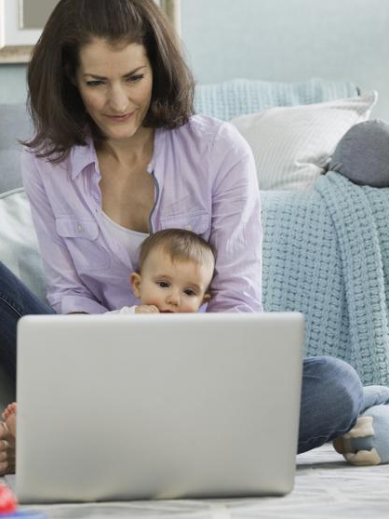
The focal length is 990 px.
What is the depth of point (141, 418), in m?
1.068
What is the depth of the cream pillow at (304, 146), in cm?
251.2
